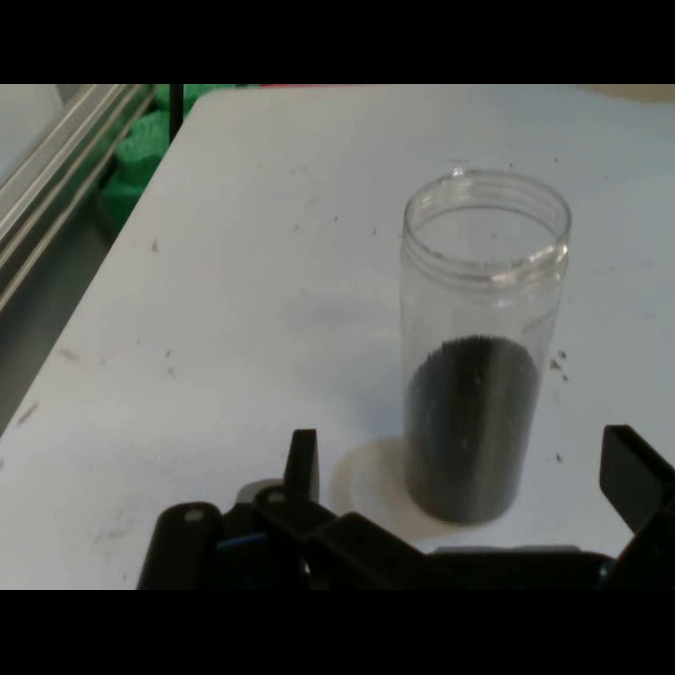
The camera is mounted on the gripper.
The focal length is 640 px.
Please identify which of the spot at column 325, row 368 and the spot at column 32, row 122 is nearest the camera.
The spot at column 325, row 368
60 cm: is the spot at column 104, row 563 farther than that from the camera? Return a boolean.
False
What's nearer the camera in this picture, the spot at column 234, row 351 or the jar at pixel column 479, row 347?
The jar at pixel column 479, row 347
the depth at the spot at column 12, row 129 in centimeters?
75.4 cm
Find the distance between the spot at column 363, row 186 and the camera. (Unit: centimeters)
60.5 cm
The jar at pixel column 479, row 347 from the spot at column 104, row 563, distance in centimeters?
24.6 cm
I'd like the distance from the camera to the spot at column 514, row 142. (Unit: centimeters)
63.3 cm
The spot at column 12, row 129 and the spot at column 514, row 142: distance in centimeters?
57.1 cm
